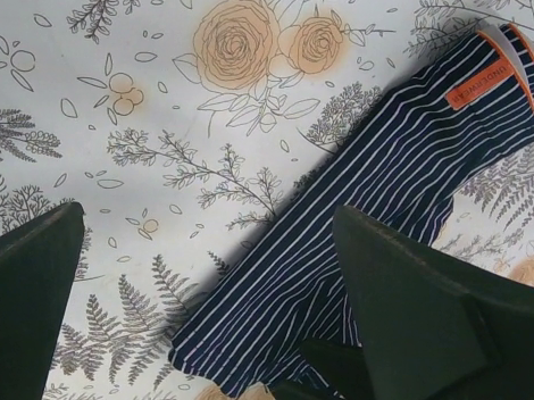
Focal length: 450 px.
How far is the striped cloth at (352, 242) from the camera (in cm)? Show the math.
Actual span ≈ 23.9 cm
Edges: (224, 391), (527, 41)
Span in pixels = √((527 − 224)² + (391 − 41)²) = 463 px
Depth = focal length × actual span ÷ span in pixels = 450 × 23.9 ÷ 463 = 23.2 cm
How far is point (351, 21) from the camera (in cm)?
20.6
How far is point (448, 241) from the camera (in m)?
0.32
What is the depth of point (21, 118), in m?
0.17
